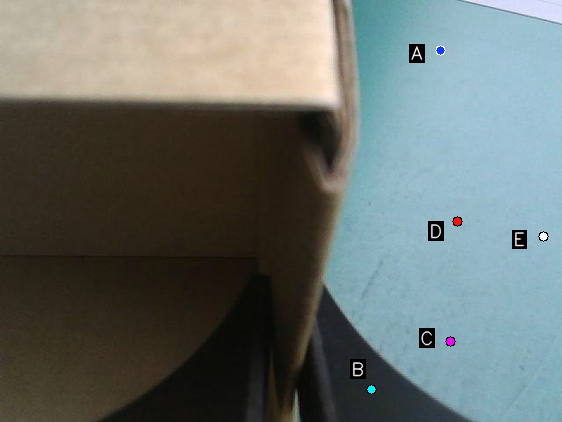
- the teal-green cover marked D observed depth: 0.251 m.
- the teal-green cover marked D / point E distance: 0.048 m.
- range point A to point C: 0.232 m.
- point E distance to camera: 0.247 m.
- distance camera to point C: 0.211 m.
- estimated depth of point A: 0.346 m.
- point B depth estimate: 0.069 m.
